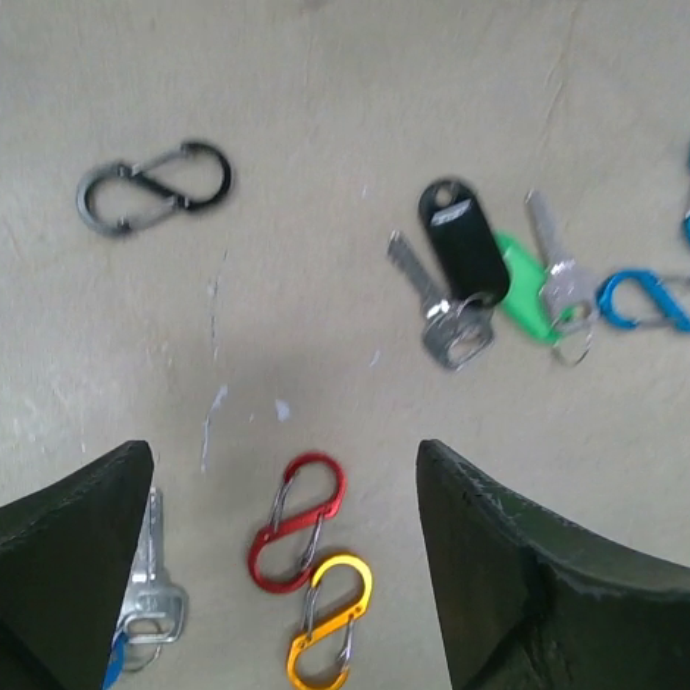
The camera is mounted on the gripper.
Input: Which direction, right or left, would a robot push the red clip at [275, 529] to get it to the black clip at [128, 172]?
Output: left
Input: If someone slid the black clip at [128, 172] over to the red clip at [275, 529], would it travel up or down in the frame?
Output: down
